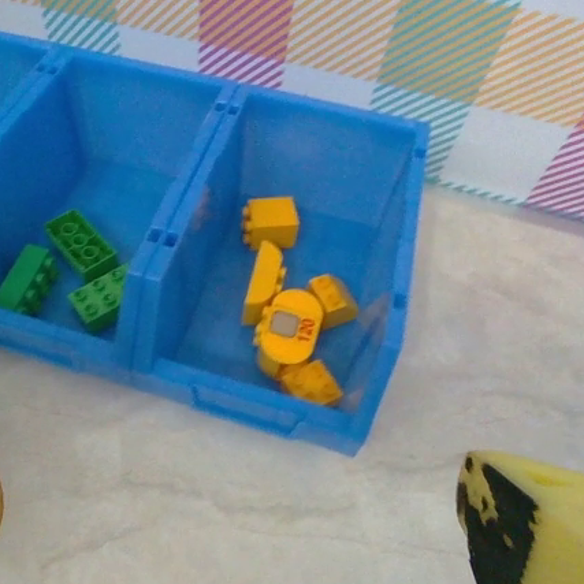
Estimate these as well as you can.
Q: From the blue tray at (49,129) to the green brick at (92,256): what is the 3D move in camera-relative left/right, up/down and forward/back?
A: Right 0.034 metres / down 0.104 metres / forward 0.003 metres.
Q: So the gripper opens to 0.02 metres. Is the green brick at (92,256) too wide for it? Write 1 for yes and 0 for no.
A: 1
